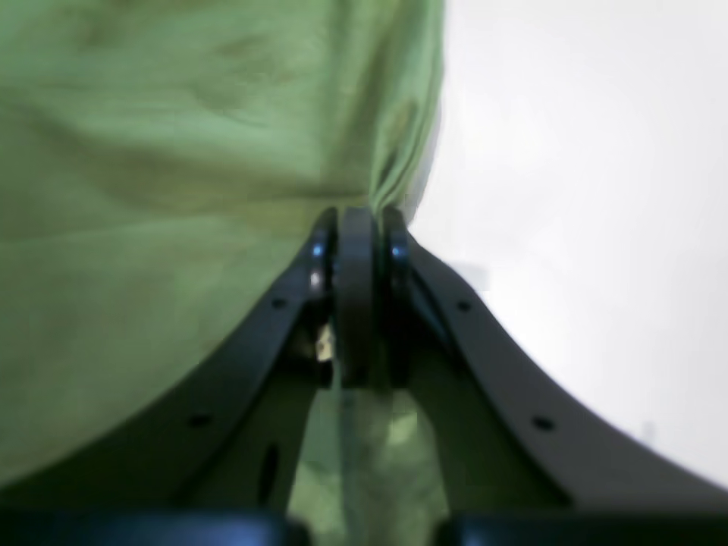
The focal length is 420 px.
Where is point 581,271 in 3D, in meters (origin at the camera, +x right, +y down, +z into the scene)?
(0.084, 0.000, 0.159)

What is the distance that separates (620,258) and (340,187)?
10.9cm

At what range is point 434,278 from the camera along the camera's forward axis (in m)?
0.09

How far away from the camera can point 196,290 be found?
0.489ft

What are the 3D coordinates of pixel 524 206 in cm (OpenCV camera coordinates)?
(6.1, -2.5, 15.7)

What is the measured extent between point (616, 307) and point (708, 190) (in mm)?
52

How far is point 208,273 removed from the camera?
148mm

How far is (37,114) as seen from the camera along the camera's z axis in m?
0.15

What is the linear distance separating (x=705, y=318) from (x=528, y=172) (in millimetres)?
88

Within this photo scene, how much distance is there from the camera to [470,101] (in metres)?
0.15

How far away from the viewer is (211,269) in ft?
0.49

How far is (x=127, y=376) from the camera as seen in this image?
15.0 centimetres

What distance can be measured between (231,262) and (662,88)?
16.4 cm

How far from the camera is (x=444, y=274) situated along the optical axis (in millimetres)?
91
